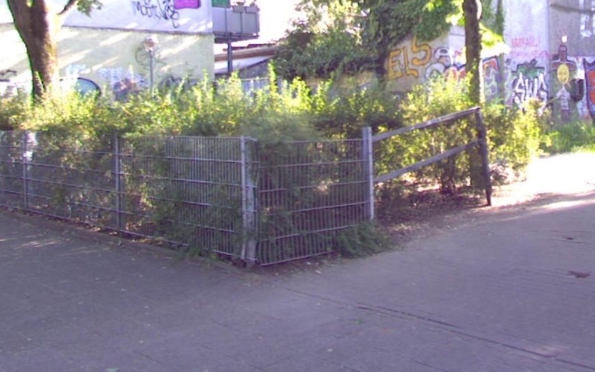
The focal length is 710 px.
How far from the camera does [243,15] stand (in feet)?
91.7

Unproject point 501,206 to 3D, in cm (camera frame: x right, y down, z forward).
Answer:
(262, 27, 893)

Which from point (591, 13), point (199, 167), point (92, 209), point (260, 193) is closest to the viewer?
point (260, 193)

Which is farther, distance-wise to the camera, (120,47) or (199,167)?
(120,47)

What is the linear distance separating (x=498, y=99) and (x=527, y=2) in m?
12.3

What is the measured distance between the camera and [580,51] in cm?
2232

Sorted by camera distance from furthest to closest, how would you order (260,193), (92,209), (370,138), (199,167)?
(92,209)
(370,138)
(199,167)
(260,193)

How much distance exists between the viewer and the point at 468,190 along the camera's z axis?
9.91m

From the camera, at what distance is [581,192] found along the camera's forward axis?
9801mm

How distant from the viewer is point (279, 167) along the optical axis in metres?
6.26

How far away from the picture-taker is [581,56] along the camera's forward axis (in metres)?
22.4

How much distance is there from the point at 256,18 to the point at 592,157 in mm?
17281

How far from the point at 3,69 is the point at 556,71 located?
16.8 metres

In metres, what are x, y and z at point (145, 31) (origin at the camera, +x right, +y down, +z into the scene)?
(-5.17, -5.19, 24.96)

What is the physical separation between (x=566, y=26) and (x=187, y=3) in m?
13.4

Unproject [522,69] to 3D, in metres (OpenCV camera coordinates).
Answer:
(6.74, -3.34, 20.32)

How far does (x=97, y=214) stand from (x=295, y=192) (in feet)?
12.6

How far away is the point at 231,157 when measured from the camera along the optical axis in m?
6.44

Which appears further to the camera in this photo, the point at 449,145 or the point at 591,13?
the point at 591,13

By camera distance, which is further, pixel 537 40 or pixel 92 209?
pixel 537 40

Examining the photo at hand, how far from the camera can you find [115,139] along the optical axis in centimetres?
789

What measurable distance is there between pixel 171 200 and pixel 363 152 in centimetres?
194

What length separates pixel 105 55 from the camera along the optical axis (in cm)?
2408
